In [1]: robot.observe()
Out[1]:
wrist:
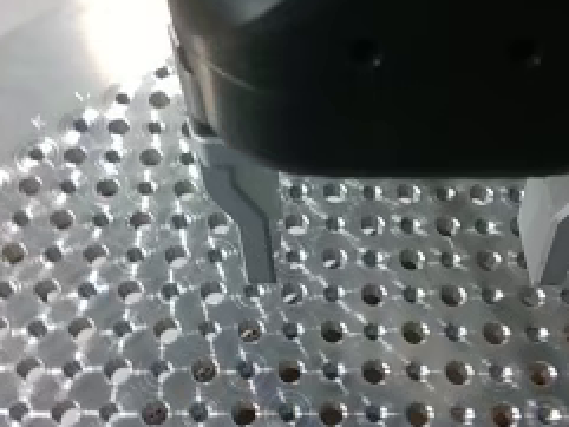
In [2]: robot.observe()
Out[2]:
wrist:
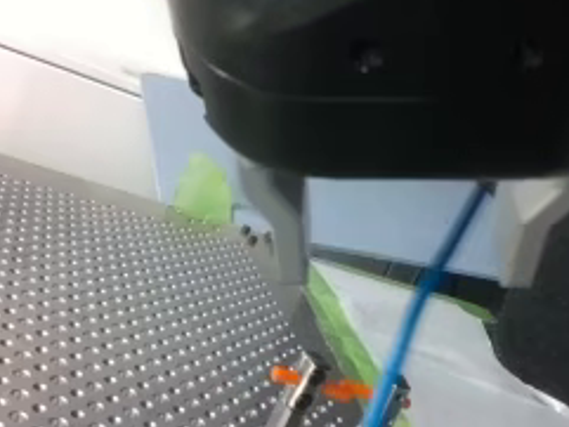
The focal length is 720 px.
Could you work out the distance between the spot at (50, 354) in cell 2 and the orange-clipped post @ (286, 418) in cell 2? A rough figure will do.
31cm
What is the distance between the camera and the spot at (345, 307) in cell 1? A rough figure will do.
25cm
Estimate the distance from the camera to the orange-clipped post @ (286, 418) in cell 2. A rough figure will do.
17cm
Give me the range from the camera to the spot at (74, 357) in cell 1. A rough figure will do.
25cm
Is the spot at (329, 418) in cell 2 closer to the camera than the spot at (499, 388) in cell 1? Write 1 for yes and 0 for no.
0
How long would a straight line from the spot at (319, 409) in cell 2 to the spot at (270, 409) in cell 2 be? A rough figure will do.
4cm
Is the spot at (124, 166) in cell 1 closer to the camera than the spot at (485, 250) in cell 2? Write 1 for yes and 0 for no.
1
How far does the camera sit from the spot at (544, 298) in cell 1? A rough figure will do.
25cm
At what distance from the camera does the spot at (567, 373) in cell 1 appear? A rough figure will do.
24cm
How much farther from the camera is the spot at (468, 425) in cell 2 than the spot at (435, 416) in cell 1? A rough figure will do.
37cm
